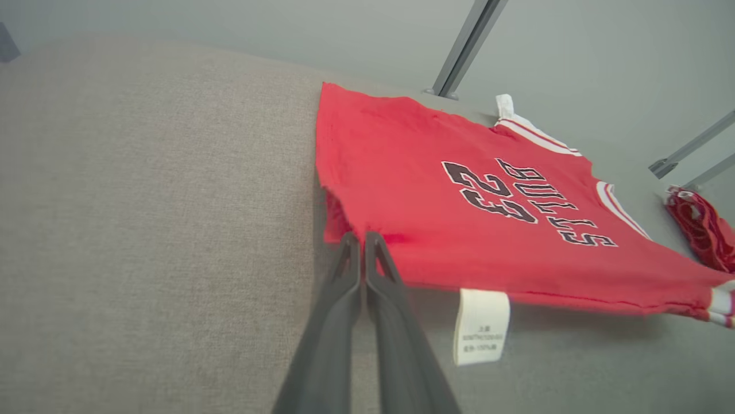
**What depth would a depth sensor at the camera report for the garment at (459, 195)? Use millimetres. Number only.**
267

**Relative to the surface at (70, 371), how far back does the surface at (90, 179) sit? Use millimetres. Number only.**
60

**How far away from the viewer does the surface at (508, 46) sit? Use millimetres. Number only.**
677

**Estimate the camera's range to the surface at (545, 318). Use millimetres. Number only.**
256

